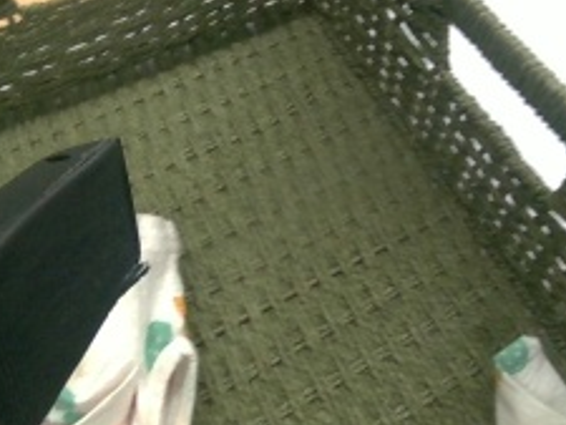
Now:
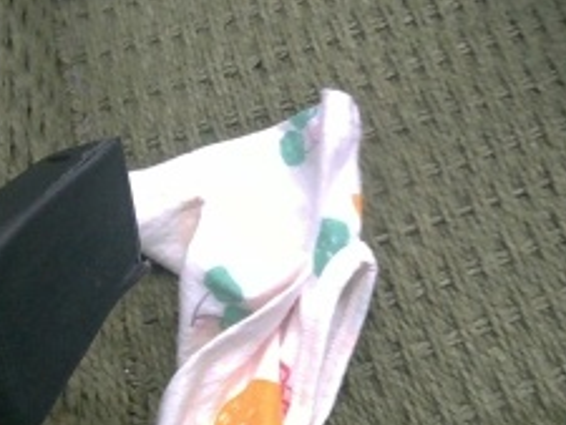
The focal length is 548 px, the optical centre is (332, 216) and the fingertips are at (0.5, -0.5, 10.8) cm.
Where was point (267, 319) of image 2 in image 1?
[103, 418]
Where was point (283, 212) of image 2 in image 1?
[116, 323]
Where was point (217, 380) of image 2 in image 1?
out of view
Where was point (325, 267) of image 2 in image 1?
[154, 364]
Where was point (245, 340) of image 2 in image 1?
out of view
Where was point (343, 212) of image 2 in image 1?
[166, 314]
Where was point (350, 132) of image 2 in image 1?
[165, 245]
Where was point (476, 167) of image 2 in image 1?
[297, 255]
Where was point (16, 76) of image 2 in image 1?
out of view
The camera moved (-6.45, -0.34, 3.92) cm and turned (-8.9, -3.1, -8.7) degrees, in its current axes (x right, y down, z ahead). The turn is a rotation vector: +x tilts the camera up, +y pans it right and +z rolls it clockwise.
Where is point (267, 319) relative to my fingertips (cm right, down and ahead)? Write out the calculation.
In image 1: (103, 418)
Lens distortion: small
Corrected for the turn = (103, 418) rotated by (8.9, 3.1, 8.7) degrees = (125, 291)
Shift in x = 125 − 267 = -142 px
Pixels from centre = 125 − 332 = -207 px
Depth = (focal length × move right − pixels from centre × move ahead) ÷ shift = (548 × (-6.45) − (-207) × 3.92) ÷ (-142) = (-3534.6 − (-811.44)) ÷ (-142) = -2723.16 ÷ (-142) = 19.2 cm
Right of the camera = (x − centre x) × depth ÷ focal length = (267 − 332) × 19.2 ÷ 548 = -2.3 cm
Down from the camera = (y − centre y) × depth ÷ focal length = (319 − 216) × 19.2 ÷ 548 = 3.6 cm
From the fingertips = (right, down, depth) − fingertips = (-2.3, 3.6, 19.2) − (0.5, -0.5, 10.8) = (-2.8, 4.1, 8.4) cm
Between the fingers? no
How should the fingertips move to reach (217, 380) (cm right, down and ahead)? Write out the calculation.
In image 1: out of view, so can't triangulate
Estimated depth ≈ 18.9 cm
Right of the camera = (x − centre x) × depth ÷ focal length = (217 − 332) × 18.9 ÷ 548 = -4.0 cm
Down from the camera = (y − centre y) × depth ÷ focal length = (380 − 216) × 18.9 ÷ 548 = 5.7 cm
From the fingertips = (right, down, depth) − fingertips = (-4.0, 5.7, 18.9) − (0.5, -0.5, 10.8) = (-4.5, 6.2, 8.1) cm
Between the fingers? no
